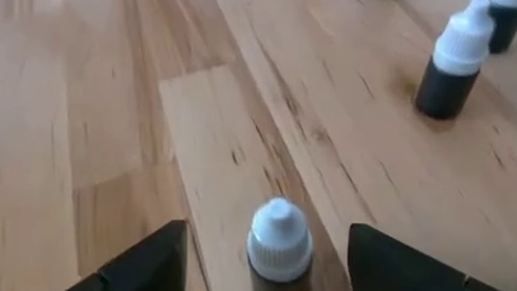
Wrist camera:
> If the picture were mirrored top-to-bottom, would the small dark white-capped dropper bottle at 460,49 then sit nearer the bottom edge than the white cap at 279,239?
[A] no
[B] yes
B
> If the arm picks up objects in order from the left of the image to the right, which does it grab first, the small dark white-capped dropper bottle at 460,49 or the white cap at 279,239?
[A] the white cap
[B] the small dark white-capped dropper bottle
A
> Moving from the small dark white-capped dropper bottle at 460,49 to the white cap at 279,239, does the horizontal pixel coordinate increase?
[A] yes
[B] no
B
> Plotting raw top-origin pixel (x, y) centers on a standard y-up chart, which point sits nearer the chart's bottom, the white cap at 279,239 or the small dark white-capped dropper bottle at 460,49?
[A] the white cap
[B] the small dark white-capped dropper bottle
B
